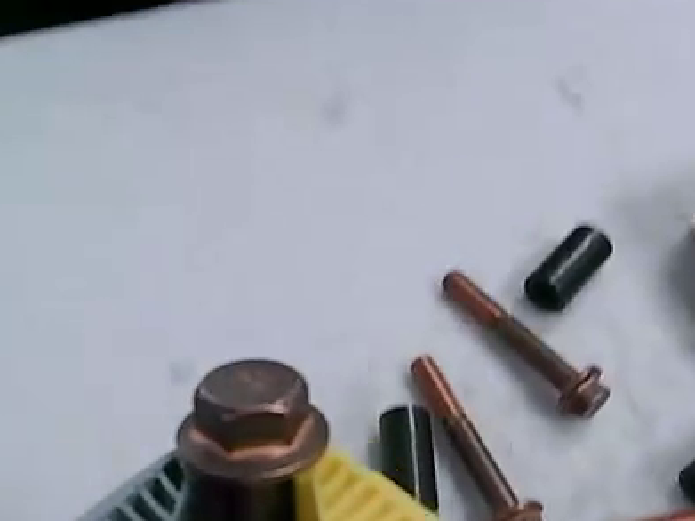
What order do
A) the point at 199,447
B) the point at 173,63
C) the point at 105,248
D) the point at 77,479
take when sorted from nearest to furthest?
the point at 199,447 → the point at 77,479 → the point at 105,248 → the point at 173,63

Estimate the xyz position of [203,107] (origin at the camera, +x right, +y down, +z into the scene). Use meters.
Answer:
(-0.074, -0.078, 0.411)

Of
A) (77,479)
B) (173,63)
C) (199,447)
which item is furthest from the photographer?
(173,63)

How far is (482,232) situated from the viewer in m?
0.354

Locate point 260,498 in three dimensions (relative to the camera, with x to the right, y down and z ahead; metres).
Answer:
(-0.012, 0.032, 0.107)

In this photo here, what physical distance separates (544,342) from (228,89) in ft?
0.689

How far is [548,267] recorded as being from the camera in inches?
12.49

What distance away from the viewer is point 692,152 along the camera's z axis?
0.380 metres

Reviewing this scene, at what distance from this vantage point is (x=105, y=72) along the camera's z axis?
1.418 ft

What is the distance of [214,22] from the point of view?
45.4 centimetres

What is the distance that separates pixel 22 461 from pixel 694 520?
235 millimetres

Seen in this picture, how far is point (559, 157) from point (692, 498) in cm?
16.7

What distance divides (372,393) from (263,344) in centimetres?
4.9

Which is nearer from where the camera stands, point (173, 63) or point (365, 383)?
point (365, 383)

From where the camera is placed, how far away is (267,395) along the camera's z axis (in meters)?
0.108

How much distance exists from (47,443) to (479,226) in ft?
0.659

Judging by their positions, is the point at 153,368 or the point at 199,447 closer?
the point at 199,447

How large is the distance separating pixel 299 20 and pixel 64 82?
133 millimetres

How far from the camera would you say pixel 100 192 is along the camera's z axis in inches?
14.85

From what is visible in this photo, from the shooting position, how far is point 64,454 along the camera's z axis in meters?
0.293

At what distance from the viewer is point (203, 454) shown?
4.23 inches

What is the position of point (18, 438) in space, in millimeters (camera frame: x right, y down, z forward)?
(-127, 68, 298)
